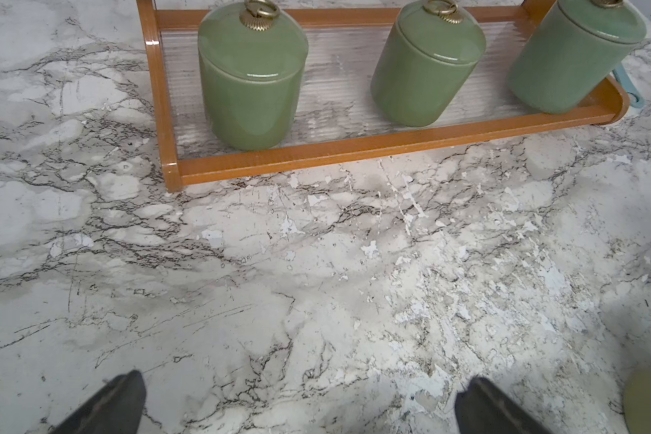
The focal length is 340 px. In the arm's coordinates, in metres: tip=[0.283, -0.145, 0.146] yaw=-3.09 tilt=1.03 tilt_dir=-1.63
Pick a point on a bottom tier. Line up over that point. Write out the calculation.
Bottom tier: at (341, 127)
Spot straight below the gripper: (260, 406)
Offset right in the picture ≈ 0.065 m
Offset up in the picture ≈ 0.218 m
Picture right, in the arm's axes = (cos(yaw), sin(yaw)) = (cos(-3.09), sin(-3.09)) = (-0.999, -0.052)
Picture up, in the arm's axes = (-sin(yaw), cos(yaw)) = (0.052, -0.999)
Move = offset right × picture right + offset up × picture up = 0.065 × (-0.999, -0.052) + 0.218 × (0.052, -0.999) = (-0.054, -0.221) m
Goal = tip + move = (0.283, -0.145) + (-0.054, -0.221) = (0.229, -0.366) m
Length of the move = √((-0.054)² + (-0.221)²) = 0.228 m
Lined up before the move (within 0.02 m)? 0.228 ≥ 0.02, so no
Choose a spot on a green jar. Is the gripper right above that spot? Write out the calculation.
Green jar: at (251, 42)
Spot straight below the gripper: (260, 406)
Offset right in the picture ≈ -0.024 m
Offset up in the picture ≈ 0.182 m
Picture right, in the arm's axes = (cos(yaw), sin(yaw)) = (cos(-3.09), sin(-3.09)) = (-0.999, -0.052)
Picture up, in the arm's axes = (-sin(yaw), cos(yaw)) = (0.052, -0.999)
Move = offset right × picture right + offset up × picture up = -0.024 × (-0.999, -0.052) + 0.182 × (0.052, -0.999) = (0.033, -0.181) m
Goal = tip + move = (0.283, -0.145) + (0.033, -0.181) = (0.316, -0.326) m
Length of the move = √(0.033² + (-0.181)²) = 0.184 m
Lined up (within 0.02 m)? 0.184 ≥ 0.02, so no
